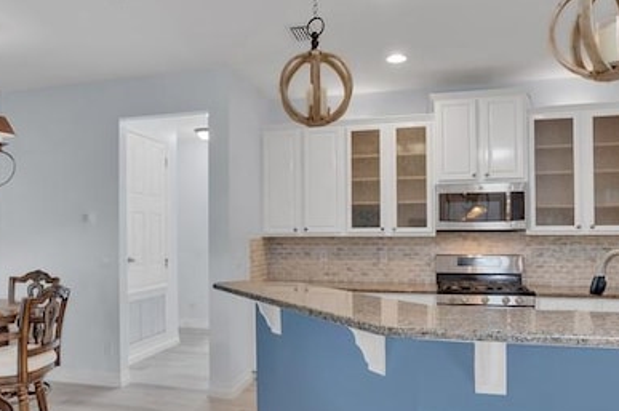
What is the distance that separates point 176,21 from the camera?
3546mm

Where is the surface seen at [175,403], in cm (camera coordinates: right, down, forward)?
(-110, 162, 416)

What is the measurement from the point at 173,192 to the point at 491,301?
12.9 feet

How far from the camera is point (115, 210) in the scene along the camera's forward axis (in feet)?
15.6

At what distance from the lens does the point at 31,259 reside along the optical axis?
4994 mm

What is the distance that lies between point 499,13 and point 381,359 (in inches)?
102

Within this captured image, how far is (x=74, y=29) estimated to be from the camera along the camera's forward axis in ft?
11.9

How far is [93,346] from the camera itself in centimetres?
475

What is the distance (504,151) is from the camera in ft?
15.3

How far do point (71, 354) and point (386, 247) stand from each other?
3.20m

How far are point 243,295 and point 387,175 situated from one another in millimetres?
2739

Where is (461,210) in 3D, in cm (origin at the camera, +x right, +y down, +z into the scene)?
(134, 5, 477)

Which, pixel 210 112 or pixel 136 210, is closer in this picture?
pixel 210 112

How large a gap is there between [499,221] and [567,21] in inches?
67.0

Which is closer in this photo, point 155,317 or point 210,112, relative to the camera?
point 210,112

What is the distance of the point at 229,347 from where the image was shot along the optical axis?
4.41 m

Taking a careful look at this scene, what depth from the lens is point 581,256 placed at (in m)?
4.85

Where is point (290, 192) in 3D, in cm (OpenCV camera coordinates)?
(-19, -12, 513)

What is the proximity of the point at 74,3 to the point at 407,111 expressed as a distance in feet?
10.5

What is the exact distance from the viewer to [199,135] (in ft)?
22.9
